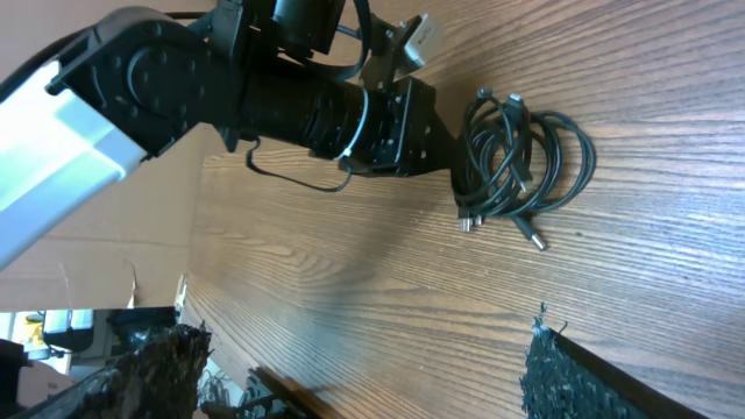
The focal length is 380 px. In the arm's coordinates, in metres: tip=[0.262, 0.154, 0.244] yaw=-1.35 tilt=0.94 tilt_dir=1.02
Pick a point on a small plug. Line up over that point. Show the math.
Small plug: pixel (524, 225)
Going straight down, the gripper lands at: (617, 299)
Offset right in the image ~ -0.063 m
Offset up in the image ~ 0.059 m
Image right, in the arm's axes = (cos(yaw), sin(yaw)) = (cos(-1.35), sin(-1.35)) = (0.219, -0.976)
Image up, in the arm's axes = (-sin(yaw), cos(yaw)) = (0.976, 0.219)
Move = offset right * image right + offset up * image up = -0.063 * (0.219, -0.976) + 0.059 * (0.976, 0.219) = (0.044, 0.074) m
Goal = tip + move = (0.262, 0.154) + (0.044, 0.074) = (0.306, 0.228) m
Length of the move = sqrt(0.044**2 + 0.074**2) = 0.086 m
Lined up to begin with (within 0.02 m)? 0.086 >= 0.02, so no
